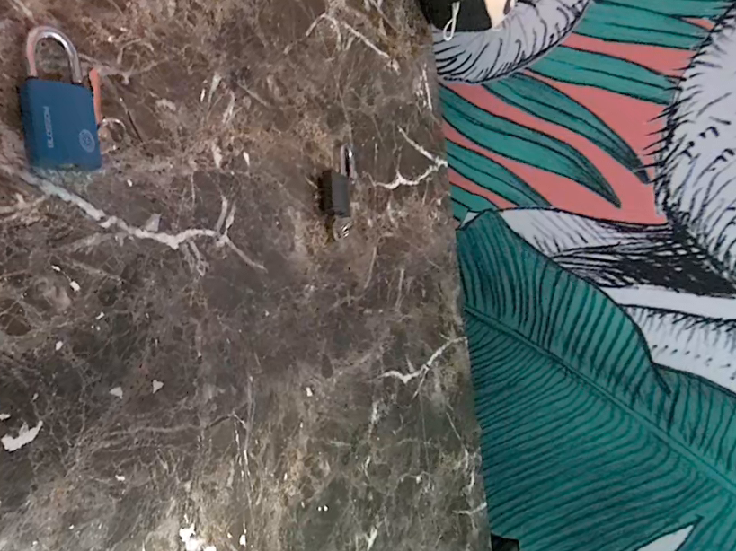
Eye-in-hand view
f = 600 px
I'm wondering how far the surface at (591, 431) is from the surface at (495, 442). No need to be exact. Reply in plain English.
approx 0.10m
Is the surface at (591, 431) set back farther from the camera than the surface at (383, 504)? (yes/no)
yes
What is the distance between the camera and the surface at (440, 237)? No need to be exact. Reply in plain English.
Maybe 0.69m.
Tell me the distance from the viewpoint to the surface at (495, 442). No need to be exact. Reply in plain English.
About 0.79m from the camera.
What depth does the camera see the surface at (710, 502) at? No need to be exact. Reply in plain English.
That's 0.71m.
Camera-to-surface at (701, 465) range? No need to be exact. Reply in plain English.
I'd say 0.71m.
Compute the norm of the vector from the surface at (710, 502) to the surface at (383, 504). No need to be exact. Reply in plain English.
I get 0.36m.
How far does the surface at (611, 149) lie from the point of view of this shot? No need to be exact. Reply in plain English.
I'd say 0.74m.
